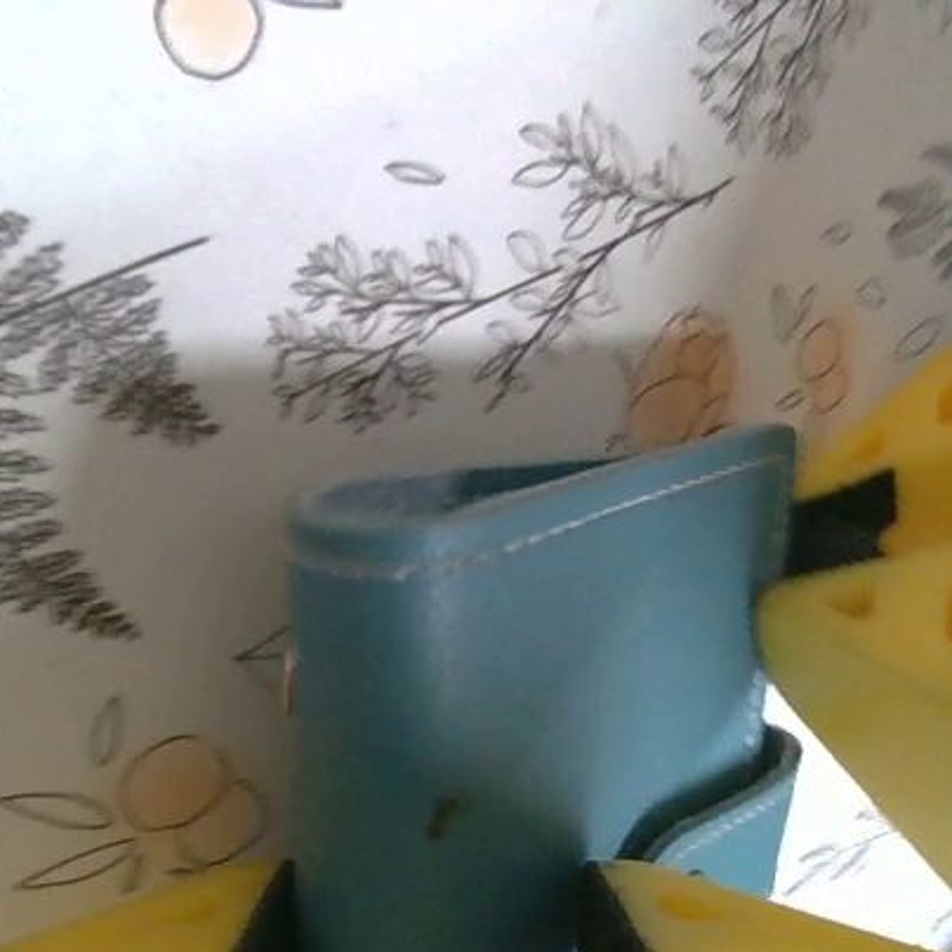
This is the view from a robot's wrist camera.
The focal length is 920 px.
vertical TCP jog to the card holder located at x=536, y=637 in wrist frame:
up 3 centimeters
